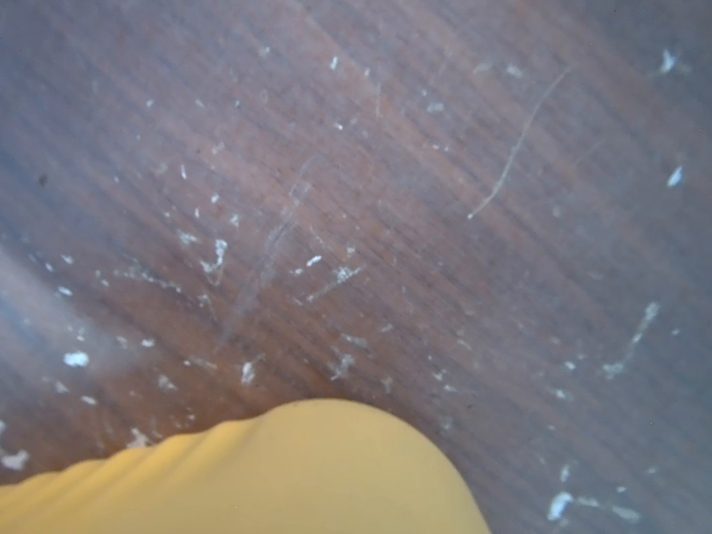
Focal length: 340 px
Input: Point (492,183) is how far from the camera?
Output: 9 cm from the camera.
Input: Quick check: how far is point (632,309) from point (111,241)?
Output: Roughly 14 cm in a straight line.
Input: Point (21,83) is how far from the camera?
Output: 9 cm from the camera.
